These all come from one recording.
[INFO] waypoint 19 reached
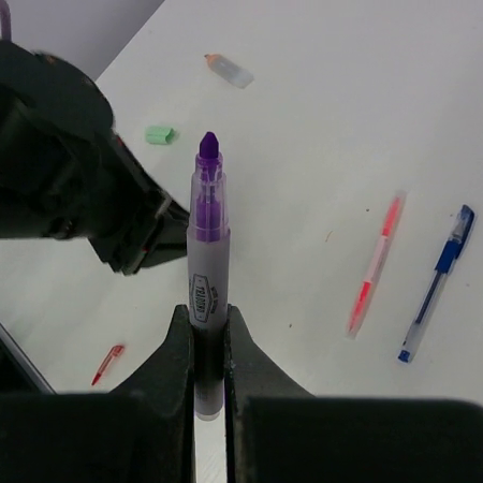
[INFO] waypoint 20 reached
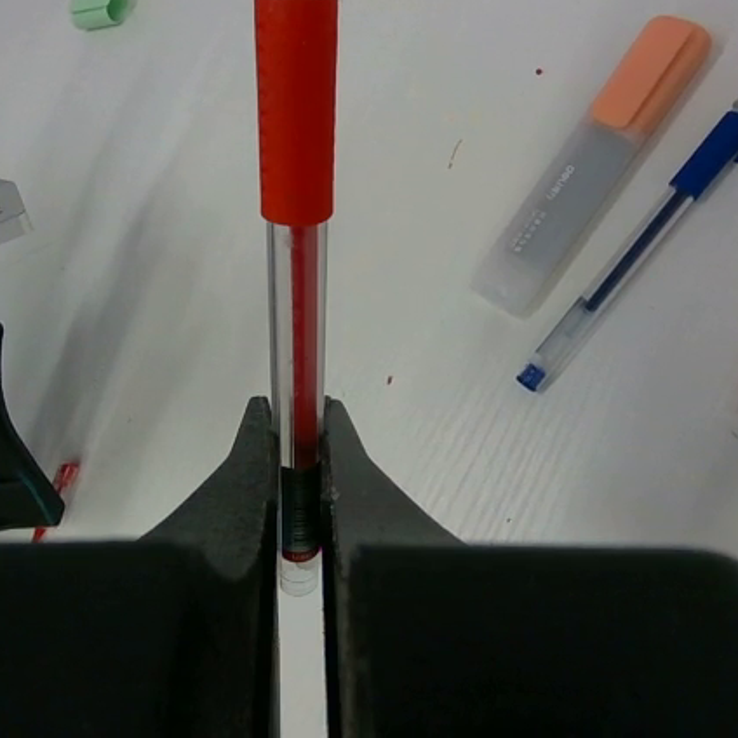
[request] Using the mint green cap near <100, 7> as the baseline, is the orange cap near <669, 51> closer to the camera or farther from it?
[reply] closer
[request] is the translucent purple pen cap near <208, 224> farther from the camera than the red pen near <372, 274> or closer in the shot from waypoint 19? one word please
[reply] closer
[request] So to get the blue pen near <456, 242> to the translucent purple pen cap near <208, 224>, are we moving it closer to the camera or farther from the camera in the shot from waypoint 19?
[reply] closer
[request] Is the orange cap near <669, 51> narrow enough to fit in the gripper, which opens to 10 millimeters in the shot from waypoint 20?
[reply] no
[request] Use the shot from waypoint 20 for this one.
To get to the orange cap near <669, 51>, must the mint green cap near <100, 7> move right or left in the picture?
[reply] right
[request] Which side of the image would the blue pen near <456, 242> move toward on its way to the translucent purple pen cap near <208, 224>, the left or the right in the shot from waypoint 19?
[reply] left
